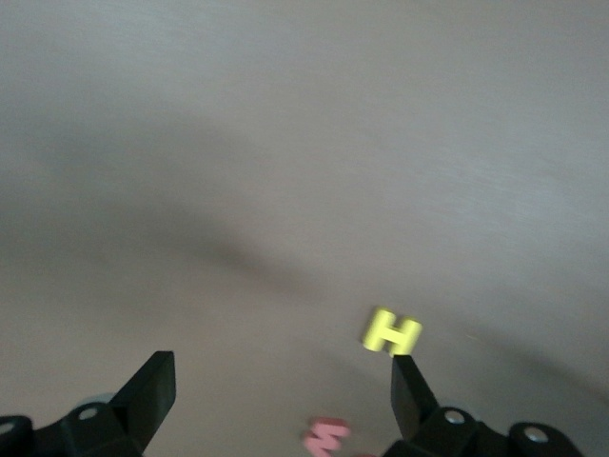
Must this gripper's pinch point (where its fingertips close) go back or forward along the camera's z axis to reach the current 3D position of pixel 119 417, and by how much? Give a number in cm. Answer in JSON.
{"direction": "back", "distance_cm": 5.4}

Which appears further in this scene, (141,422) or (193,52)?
(193,52)

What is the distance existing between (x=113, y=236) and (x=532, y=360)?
314 millimetres

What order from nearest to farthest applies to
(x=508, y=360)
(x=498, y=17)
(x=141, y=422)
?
(x=141, y=422) → (x=498, y=17) → (x=508, y=360)

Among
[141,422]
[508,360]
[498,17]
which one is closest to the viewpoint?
[141,422]

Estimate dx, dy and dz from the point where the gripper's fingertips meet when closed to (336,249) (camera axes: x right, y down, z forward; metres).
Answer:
(0.030, -0.050, 0.090)

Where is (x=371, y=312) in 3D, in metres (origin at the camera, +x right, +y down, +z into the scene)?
(0.046, 0.057, 0.263)

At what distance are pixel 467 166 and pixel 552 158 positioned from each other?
0.182ft

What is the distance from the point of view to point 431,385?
274 mm

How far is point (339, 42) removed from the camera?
0.750 feet

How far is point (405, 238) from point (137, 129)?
19.3 centimetres

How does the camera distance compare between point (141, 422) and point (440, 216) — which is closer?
point (141, 422)

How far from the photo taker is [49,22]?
0.752ft

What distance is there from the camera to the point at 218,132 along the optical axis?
0.789ft

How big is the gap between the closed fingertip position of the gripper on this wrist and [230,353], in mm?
120

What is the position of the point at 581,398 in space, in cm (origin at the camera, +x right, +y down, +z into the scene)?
(20.5, 12.4, 27.4)

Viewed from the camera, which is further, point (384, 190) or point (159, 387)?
point (384, 190)

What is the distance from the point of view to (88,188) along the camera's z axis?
0.818ft

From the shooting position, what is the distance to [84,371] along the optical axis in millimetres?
277

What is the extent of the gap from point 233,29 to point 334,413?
0.910 ft

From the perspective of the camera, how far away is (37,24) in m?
0.23

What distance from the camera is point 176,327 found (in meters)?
0.27

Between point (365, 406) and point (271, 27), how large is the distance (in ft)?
0.89

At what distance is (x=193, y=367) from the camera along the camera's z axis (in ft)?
0.90

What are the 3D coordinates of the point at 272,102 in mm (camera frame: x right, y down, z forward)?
(-22, -84, 236)

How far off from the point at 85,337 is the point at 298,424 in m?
0.17

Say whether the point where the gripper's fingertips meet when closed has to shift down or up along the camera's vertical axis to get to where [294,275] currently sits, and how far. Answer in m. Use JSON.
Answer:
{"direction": "up", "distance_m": 0.032}
